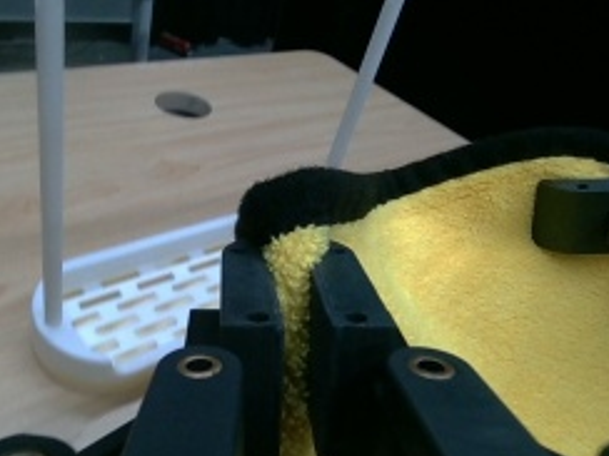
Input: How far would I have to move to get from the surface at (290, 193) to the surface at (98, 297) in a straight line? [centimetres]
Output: approx 18 centimeters
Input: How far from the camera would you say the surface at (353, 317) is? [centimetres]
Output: Close to 8 centimeters.
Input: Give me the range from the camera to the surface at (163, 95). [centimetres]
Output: Close to 47 centimeters.
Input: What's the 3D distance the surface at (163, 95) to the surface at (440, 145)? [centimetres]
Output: I'd say 26 centimeters.
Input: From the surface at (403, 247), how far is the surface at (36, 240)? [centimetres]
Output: My estimate is 23 centimeters.
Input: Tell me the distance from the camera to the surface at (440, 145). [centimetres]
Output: Roughly 54 centimeters.
